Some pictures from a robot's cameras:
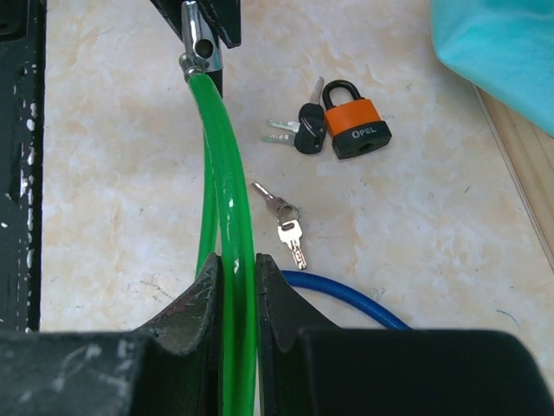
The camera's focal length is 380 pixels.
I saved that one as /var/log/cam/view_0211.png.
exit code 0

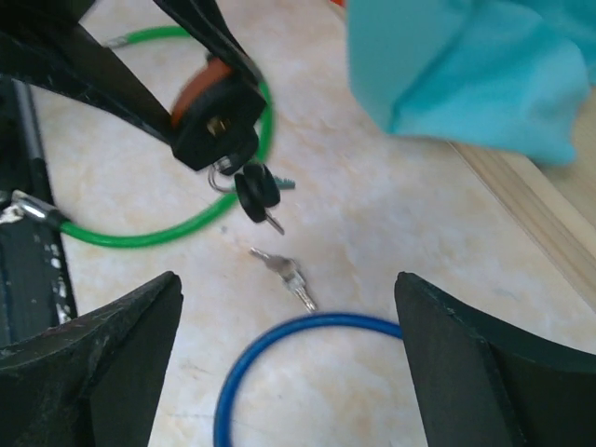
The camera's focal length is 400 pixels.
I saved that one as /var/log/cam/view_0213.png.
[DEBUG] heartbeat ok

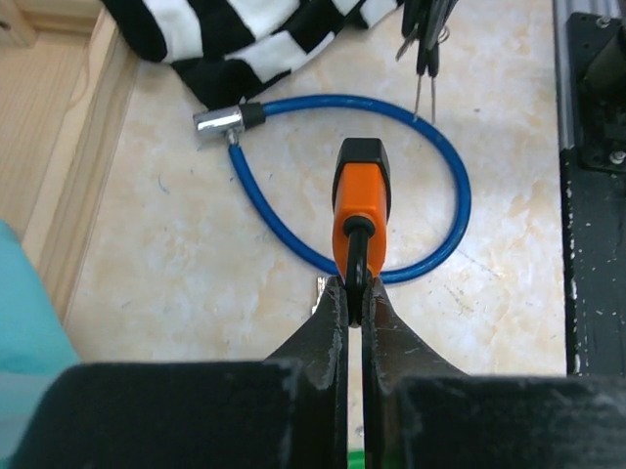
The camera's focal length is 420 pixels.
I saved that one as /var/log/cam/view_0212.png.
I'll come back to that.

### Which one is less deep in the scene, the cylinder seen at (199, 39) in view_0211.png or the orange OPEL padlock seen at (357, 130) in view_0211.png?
The cylinder.

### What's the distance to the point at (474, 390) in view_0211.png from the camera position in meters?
Approx. 0.032 m.

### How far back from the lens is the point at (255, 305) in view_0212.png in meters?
Approx. 0.347 m.

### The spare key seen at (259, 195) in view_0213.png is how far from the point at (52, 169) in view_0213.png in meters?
Approx. 0.406 m.

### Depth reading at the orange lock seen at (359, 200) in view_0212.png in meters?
Approx. 0.144 m.

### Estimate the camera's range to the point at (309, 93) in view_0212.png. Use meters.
Approx. 0.414 m.

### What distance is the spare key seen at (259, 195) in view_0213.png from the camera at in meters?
Approx. 0.176 m.

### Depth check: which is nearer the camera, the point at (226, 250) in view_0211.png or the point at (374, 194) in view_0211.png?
The point at (226, 250) in view_0211.png.

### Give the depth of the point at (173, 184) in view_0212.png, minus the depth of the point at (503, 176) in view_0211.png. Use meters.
0.056 m.

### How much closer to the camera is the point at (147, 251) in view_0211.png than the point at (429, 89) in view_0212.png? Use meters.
0.118 m.

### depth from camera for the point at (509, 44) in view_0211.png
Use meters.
Approx. 0.292 m.

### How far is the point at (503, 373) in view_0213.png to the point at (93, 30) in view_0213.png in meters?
Approx. 0.639 m.

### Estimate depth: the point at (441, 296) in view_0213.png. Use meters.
Approx. 0.116 m.

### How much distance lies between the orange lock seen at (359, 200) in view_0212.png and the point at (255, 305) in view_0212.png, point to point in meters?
Approx. 0.222 m.

